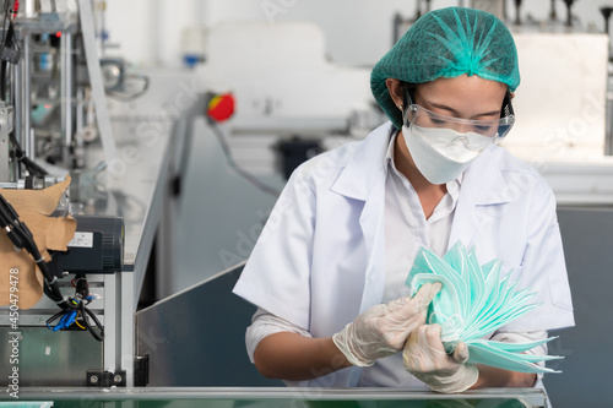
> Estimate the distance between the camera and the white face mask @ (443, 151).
I'd say 2.15 m.
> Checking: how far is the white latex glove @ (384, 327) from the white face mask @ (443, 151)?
Just about 0.38 m.
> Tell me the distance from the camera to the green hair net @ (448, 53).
Roughly 2.09 m.
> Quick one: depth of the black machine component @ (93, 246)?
2.05 m or so.
